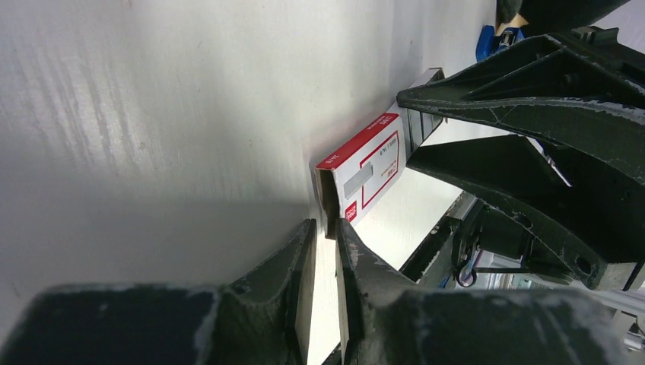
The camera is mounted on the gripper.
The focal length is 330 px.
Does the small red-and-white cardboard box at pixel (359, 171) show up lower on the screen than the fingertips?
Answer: no
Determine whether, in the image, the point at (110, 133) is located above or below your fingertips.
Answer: above
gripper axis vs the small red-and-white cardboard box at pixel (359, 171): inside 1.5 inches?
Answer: yes
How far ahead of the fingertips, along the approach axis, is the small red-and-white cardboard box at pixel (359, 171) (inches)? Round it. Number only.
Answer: 1
